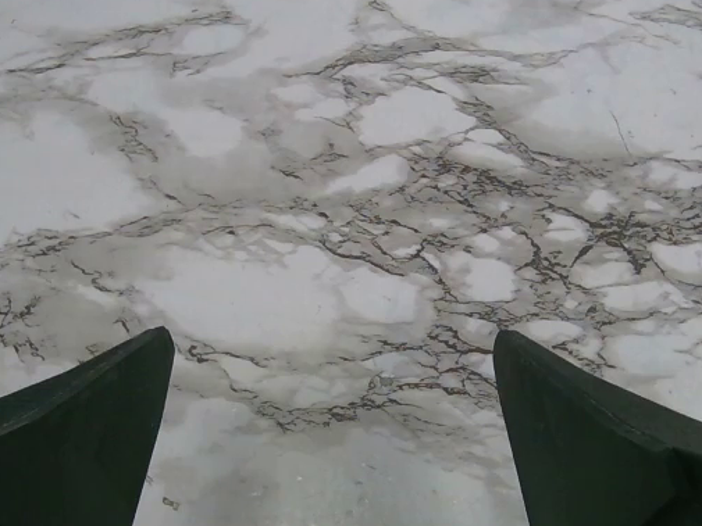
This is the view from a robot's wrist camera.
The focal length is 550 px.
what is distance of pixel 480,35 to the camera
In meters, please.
0.309

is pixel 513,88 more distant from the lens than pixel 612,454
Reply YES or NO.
YES.

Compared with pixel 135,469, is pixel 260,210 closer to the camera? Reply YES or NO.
NO.

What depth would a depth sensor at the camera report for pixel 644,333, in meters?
0.209

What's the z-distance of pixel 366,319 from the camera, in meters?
0.215

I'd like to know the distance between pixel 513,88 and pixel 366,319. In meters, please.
0.155

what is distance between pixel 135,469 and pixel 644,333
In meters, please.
0.186

